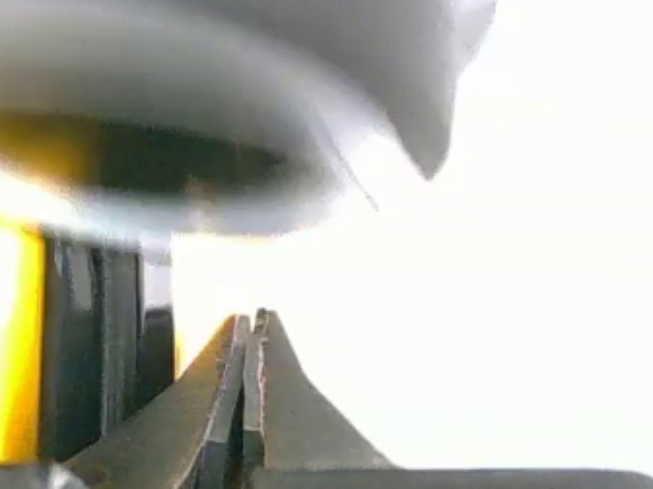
The spot at pixel (298, 416): less than 5 centimetres from camera? Write 1 for yes and 0 for no.
=> 0
how far away is the spot at pixel (214, 387) from the camera in this shot
[cm] Round it. Say it as you would aloud.
=> ten centimetres
depth of the spot at pixel (276, 379)
[cm] Round it. Say it as you would aloud.
=> eleven centimetres
what is distance of the spot at pixel (273, 381) to the camera
[cm] Round it. Say it as you would aloud.
=> ten centimetres
